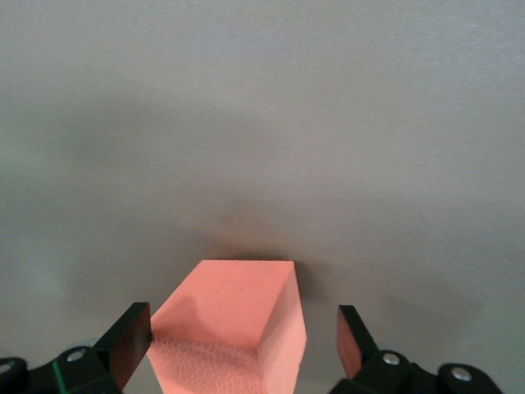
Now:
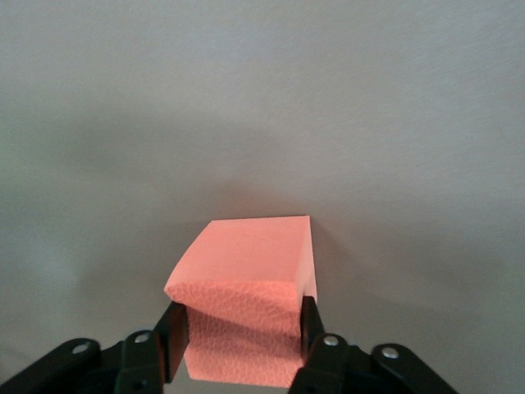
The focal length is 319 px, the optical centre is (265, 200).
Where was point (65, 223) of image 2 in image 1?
[57, 242]
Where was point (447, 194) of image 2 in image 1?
[439, 238]
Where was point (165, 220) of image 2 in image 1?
[160, 245]
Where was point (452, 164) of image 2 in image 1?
[445, 210]
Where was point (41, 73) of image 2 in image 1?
[40, 94]
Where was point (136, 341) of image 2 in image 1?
on the gripper
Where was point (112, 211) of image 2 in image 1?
[107, 233]
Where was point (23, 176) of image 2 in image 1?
[16, 193]
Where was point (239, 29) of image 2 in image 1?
[245, 68]
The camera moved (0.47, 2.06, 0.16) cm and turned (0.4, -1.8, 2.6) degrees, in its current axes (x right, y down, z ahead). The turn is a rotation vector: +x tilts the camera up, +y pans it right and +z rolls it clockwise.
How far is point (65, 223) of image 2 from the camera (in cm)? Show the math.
In image 1: (57, 242)
Lens distortion: small
Without the rotation = (57, 242) rotated by (-0.4, 1.8, -2.6) degrees = (73, 252)
Parallax in y = 252 - 223 = 29 px
Pixels from centre = 252 - 200 = 52 px
Depth = (focal length * move down - pixels from centre * move ahead) / parallax = (319 * 2.06 - 52 * 0.16) / 29 = (657.14 - 8.32) / 29 = 648.82 / 29 = 22.4 cm
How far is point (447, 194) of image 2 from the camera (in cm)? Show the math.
In image 1: (439, 238)
Lens distortion: small
Without the rotation = (439, 238) rotated by (-0.4, 1.8, -2.6) degrees = (454, 233)
Parallax in y = 233 - 194 = 39 px
Pixels from centre = 233 - 200 = 33 px
Depth = (focal length * move down - pixels from centre * move ahead) / parallax = (319 * 2.06 - 33 * 0.16) / 39 = (657.14 - 5.28) / 39 = 651.86 / 39 = 16.7 cm
